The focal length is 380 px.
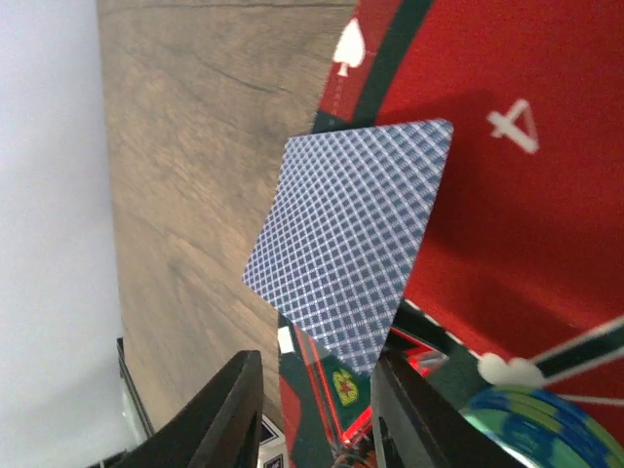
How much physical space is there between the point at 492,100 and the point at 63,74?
49.1 cm

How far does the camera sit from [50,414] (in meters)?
0.605

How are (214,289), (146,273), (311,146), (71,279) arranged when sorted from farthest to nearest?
1. (71,279)
2. (146,273)
3. (214,289)
4. (311,146)

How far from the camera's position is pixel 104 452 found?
71.3cm

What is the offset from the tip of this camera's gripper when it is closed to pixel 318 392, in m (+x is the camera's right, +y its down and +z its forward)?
(0.002, 0.033, 0.066)

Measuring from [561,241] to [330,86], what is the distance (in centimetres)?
8.5

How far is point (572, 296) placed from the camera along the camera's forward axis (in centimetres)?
8.0

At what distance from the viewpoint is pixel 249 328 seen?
21.4 cm

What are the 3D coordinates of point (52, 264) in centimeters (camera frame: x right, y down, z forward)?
(-34.6, 4.1, 50.6)

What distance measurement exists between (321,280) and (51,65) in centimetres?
46.6

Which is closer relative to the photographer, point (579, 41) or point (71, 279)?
point (579, 41)

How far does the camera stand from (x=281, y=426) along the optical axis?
20.1 centimetres

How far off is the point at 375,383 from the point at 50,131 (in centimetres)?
49.8

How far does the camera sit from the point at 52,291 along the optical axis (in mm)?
520

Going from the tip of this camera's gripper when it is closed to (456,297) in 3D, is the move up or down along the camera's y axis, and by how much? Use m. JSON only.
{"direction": "up", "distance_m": 0.017}

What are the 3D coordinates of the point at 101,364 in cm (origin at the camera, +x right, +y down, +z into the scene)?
(-34.4, 21.5, 62.2)

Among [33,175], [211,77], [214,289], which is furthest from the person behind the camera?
[33,175]

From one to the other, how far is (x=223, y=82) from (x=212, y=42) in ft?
0.078

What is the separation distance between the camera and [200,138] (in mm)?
226

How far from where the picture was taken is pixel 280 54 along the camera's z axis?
15.1 centimetres

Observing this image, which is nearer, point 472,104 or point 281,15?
point 472,104

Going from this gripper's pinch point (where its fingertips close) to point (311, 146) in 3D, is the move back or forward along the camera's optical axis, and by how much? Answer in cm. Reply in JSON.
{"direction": "forward", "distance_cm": 3.9}

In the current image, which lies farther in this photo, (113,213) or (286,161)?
(113,213)

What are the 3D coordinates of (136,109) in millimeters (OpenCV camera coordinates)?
(-148, -106, 321)

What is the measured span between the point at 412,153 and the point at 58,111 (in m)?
0.481

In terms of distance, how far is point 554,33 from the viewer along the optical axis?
75mm

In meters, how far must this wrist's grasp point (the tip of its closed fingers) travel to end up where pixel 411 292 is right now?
0.039
